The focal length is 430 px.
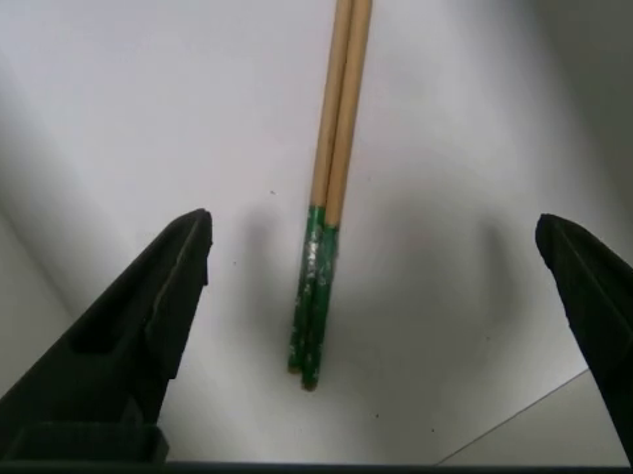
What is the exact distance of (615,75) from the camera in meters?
0.206

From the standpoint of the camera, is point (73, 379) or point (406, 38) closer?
point (73, 379)

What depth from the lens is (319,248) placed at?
200 mm

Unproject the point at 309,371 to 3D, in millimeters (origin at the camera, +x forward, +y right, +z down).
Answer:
(199, -3, 62)

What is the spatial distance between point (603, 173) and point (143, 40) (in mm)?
227

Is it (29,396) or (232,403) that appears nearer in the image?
(29,396)

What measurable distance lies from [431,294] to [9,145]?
0.196 meters

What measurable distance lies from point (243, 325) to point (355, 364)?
56 mm

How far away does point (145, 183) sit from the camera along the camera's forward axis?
0.638 ft

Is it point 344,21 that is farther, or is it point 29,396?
point 344,21

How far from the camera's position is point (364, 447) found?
0.208 m

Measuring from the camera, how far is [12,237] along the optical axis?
0.189 meters

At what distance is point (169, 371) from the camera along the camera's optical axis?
95 millimetres

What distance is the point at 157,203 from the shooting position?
195 mm

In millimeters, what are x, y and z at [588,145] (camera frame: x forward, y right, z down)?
(208, 137, -46)

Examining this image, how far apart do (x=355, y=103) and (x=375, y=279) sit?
83 mm

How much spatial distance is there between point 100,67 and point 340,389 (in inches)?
7.05

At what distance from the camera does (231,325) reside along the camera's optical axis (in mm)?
202

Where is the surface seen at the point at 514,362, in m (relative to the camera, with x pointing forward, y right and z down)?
(0.211, 0.099, 0.063)

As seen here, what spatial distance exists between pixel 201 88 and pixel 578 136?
183 mm

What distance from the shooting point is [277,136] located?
0.654 feet
